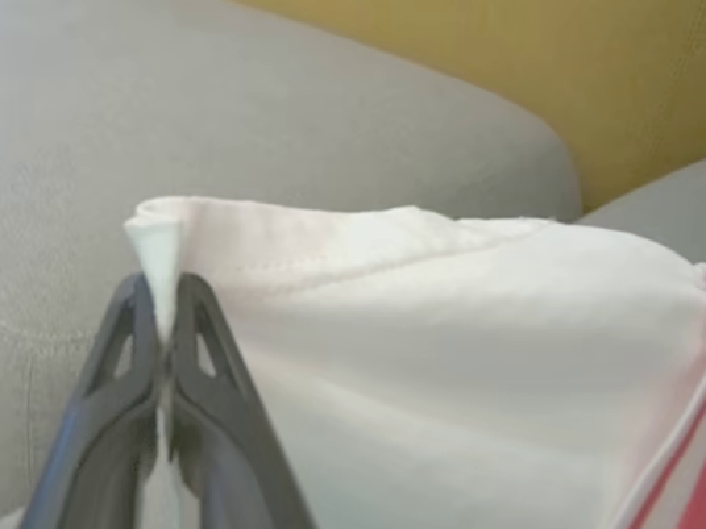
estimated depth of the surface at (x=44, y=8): 791 mm
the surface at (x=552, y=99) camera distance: 684 mm
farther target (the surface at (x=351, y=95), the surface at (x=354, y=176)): the surface at (x=351, y=95)
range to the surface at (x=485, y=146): 578 mm
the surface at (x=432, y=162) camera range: 540 mm
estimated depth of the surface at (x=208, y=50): 668 mm
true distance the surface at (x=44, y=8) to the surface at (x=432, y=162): 596 mm
